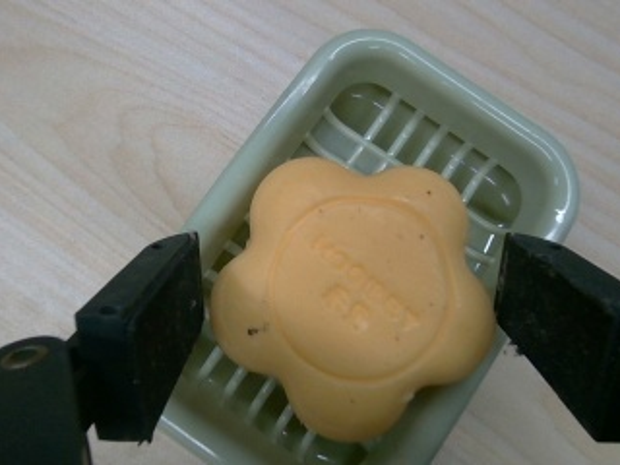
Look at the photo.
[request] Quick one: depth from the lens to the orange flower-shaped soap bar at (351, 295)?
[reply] Around 7.6 cm.
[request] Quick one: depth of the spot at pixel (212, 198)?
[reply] Around 10.9 cm.
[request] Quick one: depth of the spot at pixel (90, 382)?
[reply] Around 6.3 cm.
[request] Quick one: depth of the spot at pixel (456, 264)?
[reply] Around 7.9 cm.
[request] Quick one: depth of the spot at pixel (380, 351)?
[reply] Around 7.6 cm.
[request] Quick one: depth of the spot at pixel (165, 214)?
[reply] Around 14.0 cm.
